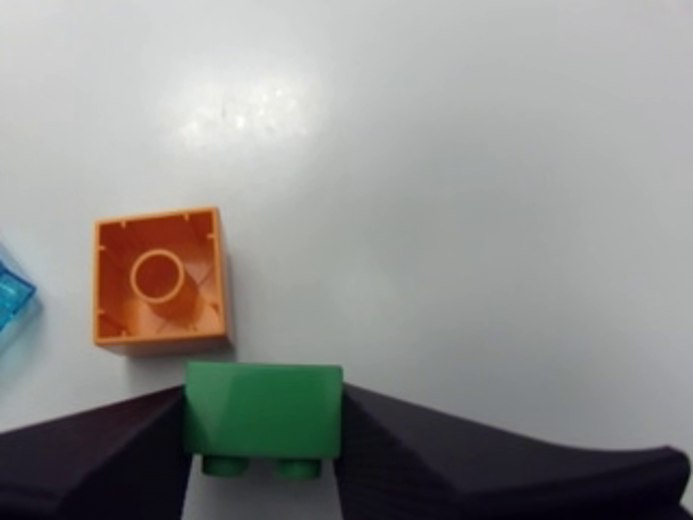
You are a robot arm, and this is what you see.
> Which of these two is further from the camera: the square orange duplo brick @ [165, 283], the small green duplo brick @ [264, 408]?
The square orange duplo brick.
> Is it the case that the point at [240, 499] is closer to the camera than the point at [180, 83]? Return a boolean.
True
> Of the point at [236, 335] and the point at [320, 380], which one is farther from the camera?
The point at [236, 335].
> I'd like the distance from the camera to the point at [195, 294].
4.5 inches.
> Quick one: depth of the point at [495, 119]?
6.3 inches.
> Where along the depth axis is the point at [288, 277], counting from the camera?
5.3 inches.
